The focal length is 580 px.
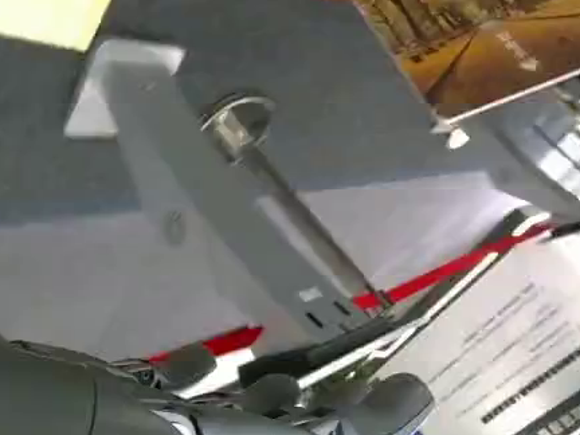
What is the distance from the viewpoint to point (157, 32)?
1.592 m

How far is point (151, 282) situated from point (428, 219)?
9.595 feet

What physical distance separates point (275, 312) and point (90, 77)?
812 millimetres

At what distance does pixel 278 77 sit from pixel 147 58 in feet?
2.006

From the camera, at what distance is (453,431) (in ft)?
24.913

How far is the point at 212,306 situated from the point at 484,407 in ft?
17.317

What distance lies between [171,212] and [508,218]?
6.259 meters

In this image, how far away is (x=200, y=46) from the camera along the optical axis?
1742 mm

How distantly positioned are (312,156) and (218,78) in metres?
0.929

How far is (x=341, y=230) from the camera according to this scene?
3795mm

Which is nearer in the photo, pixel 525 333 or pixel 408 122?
pixel 408 122

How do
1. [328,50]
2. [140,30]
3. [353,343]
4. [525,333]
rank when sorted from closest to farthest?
[353,343] < [140,30] < [328,50] < [525,333]

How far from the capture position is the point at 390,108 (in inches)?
113.45

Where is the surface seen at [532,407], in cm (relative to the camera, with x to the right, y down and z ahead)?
(294.5, 231.7, 702.8)

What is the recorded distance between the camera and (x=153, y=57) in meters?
1.623

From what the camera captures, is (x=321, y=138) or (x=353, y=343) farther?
(x=321, y=138)

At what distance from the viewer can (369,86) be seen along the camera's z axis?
257.6 centimetres

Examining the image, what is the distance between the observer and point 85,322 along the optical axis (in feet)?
8.539

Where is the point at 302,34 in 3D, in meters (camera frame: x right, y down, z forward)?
(0.042, -0.623, 1.998)

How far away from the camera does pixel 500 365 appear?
284.89 inches

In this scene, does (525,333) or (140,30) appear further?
(525,333)

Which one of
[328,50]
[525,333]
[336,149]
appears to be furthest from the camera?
[525,333]

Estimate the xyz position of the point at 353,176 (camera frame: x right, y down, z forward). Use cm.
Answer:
(35.0, -22.5, 324.5)
